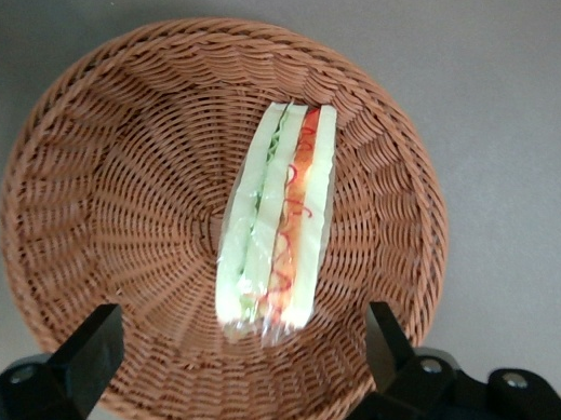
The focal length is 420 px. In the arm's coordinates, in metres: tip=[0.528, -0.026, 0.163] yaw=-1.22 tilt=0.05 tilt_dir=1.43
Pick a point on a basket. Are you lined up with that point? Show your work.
Basket: pixel (92, 178)
Where the gripper would land: (280, 258)
Error right in the image ≈ -0.147 m
Error up in the image ≈ 0.028 m
Image right, in the arm's axes = (cos(yaw), sin(yaw)) = (cos(-1.22), sin(-1.22)) = (0.344, -0.939)
Image up, in the arm's axes = (-sin(yaw), cos(yaw)) = (0.939, 0.344)
Move = error right × image right + error up × image up = -0.147 × (0.344, -0.939) + 0.028 × (0.939, 0.344) = (-0.024, 0.148) m
New position = tip + move = (0.528, -0.026) + (-0.024, 0.148) = (0.504, 0.122) m
Length of the move = √((-0.024)² + 0.148²) = 0.150 m
Lined up (within 0.02 m)? 0.150 ≥ 0.02, so no
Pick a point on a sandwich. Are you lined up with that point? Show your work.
Sandwich: pixel (279, 214)
Where the gripper would land: (280, 258)
Error right in the image ≈ -0.001 m
Error up in the image ≈ 0.020 m
Image right, in the arm's axes = (cos(yaw), sin(yaw)) = (cos(-1.22), sin(-1.22)) = (0.344, -0.939)
Image up, in the arm's axes = (-sin(yaw), cos(yaw)) = (0.939, 0.344)
Move = error right × image right + error up × image up = -0.001 × (0.344, -0.939) + 0.020 × (0.939, 0.344) = (0.018, 0.008) m
New position = tip + move = (0.528, -0.026) + (0.018, 0.008) = (0.546, -0.018) m
Length of the move = √(0.018² + 0.008²) = 0.01970 m
Lined up (within 0.02 m)? 0.01970 < 0.02, so yes
